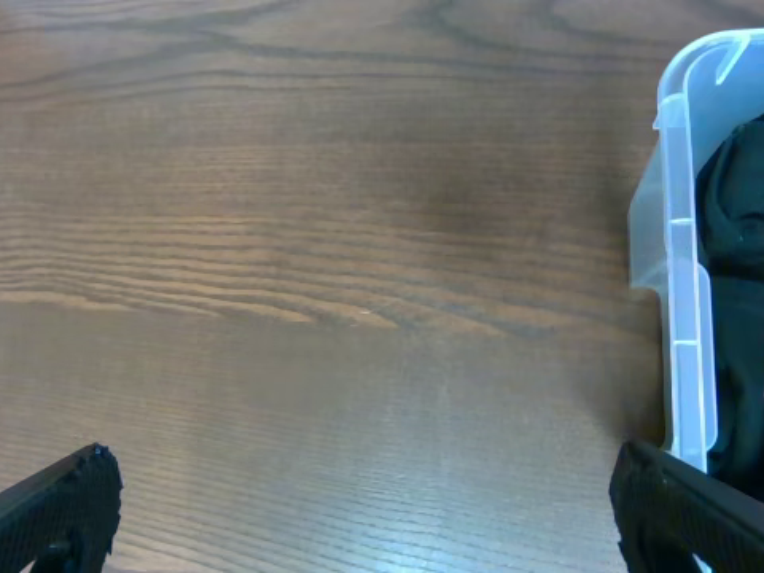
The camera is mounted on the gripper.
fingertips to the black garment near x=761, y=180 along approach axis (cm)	17.8
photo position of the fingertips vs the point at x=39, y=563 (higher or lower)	higher
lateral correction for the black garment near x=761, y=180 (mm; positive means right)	+200
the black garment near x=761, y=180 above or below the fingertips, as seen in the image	above
